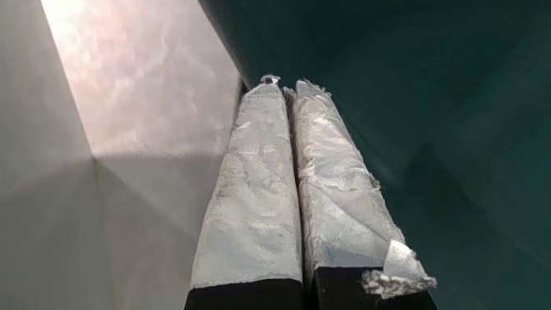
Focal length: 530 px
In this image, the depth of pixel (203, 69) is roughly 115 centimeters.
